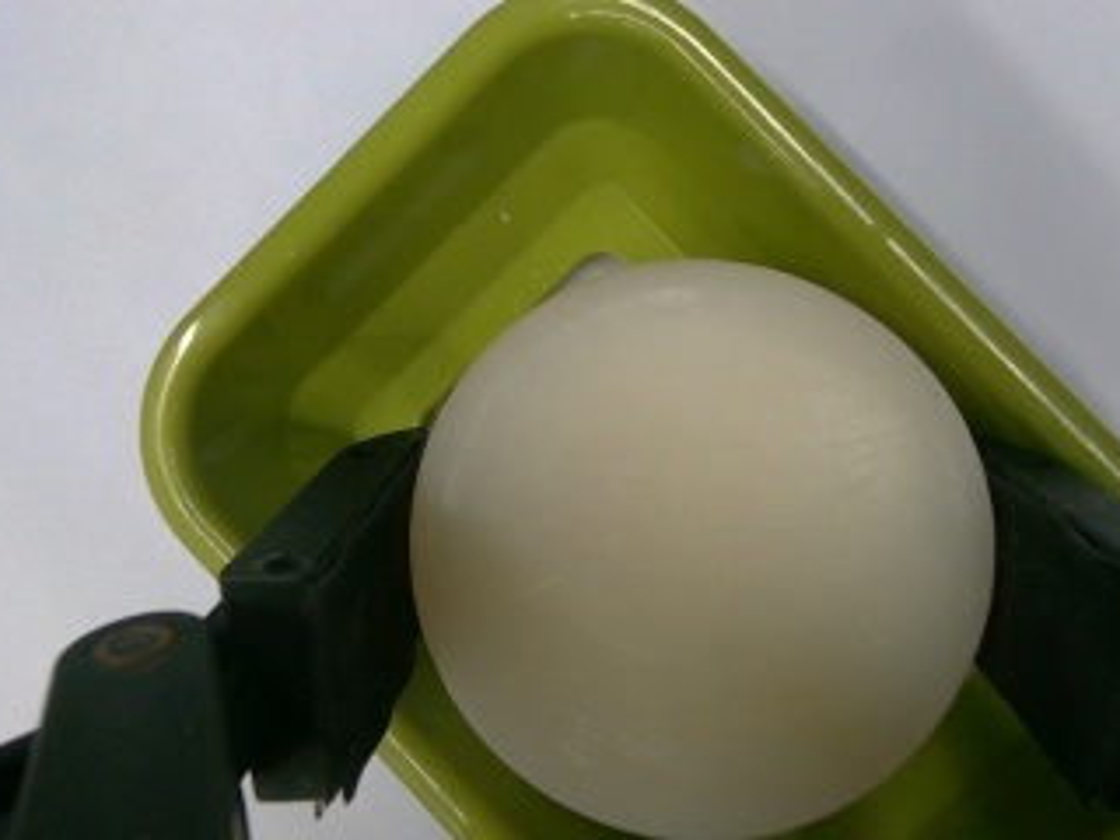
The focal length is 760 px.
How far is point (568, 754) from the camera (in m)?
0.08
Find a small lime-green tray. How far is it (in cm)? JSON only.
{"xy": [589, 138], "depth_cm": 11.3}
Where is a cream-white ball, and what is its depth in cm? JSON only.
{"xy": [701, 523], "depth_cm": 7.3}
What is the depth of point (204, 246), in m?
0.13
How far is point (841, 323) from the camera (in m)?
0.08
